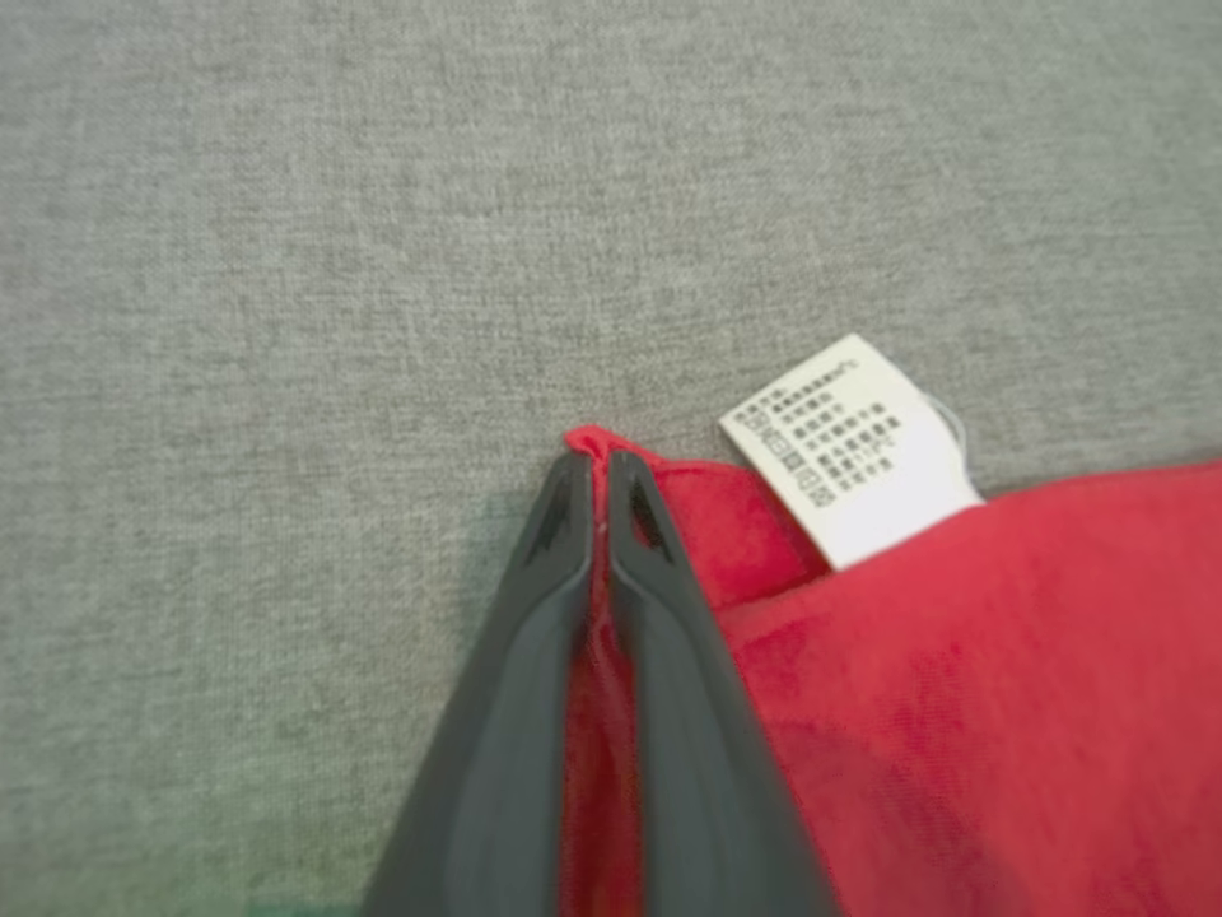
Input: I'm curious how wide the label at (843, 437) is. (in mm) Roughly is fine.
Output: About 26 millimetres
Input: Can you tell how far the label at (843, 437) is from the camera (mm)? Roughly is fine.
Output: About 88 millimetres
